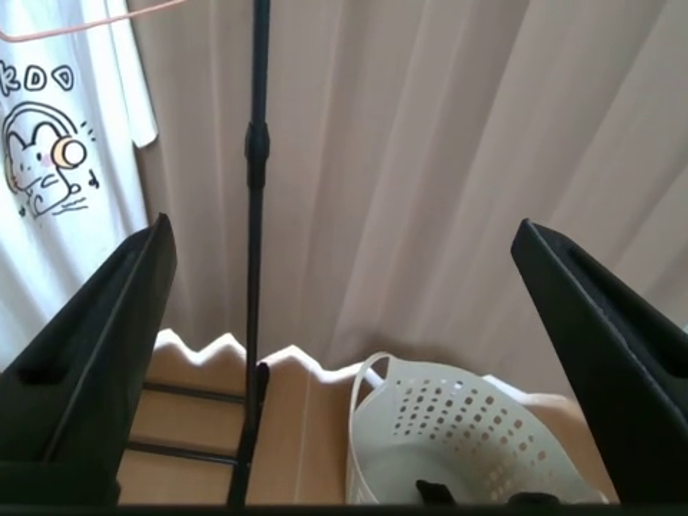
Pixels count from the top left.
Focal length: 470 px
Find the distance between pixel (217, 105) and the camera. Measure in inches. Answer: Looks like 34.1 inches.
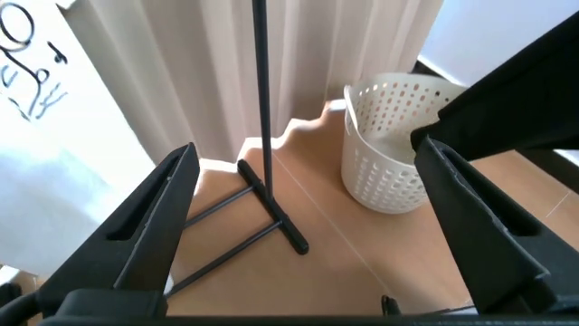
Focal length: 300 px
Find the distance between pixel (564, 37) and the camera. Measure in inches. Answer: Looks like 17.3 inches.
